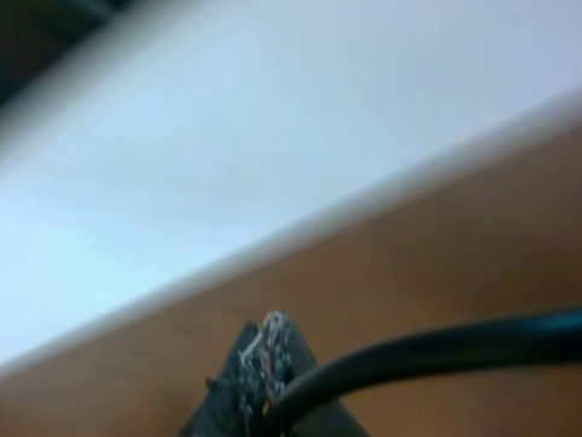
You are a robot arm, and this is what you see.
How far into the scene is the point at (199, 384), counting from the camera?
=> 20.5 in
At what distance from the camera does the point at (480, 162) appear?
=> 21.0 in
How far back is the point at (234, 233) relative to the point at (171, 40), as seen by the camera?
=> 7.9 in
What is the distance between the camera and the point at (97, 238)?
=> 23.9 in
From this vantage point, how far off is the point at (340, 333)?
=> 18.7 in
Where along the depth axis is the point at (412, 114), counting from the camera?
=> 20.9 in
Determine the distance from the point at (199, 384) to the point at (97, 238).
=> 11.0 in
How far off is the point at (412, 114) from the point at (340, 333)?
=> 11.7 in
